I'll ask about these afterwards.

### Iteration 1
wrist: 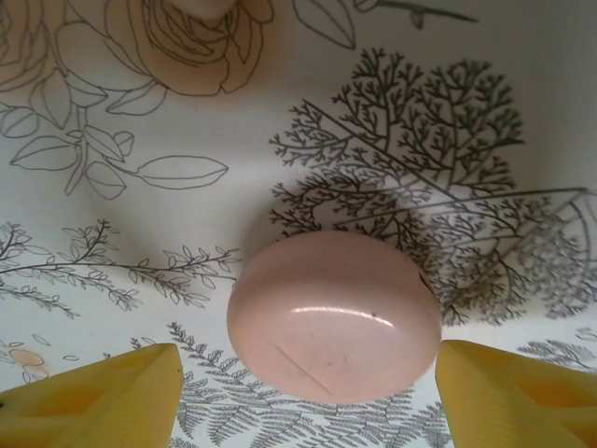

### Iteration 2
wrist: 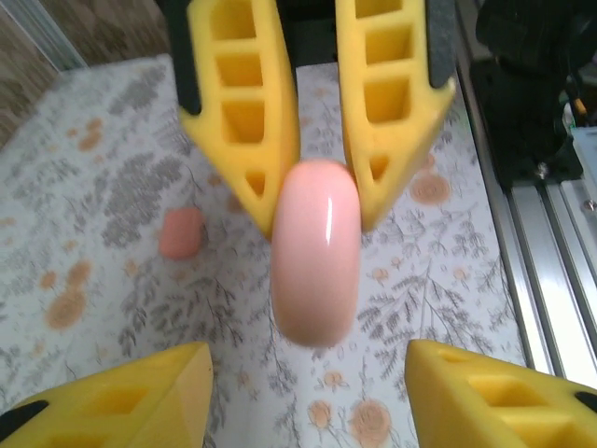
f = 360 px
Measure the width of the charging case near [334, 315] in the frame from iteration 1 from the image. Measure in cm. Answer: 4.7
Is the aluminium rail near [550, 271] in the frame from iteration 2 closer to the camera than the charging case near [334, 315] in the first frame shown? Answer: no
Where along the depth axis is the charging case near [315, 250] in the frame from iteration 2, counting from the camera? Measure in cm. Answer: 7.7
